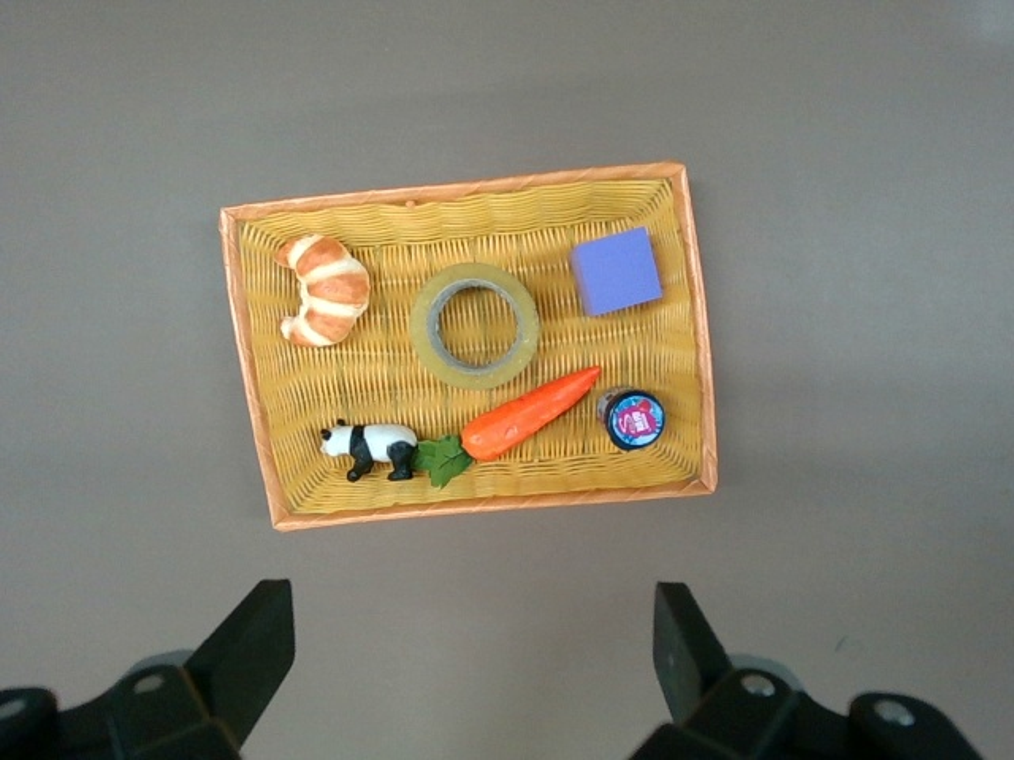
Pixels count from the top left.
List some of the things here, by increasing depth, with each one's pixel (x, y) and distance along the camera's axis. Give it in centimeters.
1. purple block: [618, 271]; 51.0 cm
2. tape roll: [436, 293]; 52.8 cm
3. toy croissant: [335, 285]; 52.9 cm
4. orange toy carrot: [510, 423]; 55.4 cm
5. toy panda figurine: [395, 444]; 55.9 cm
6. wicker basket: [526, 225]; 56.1 cm

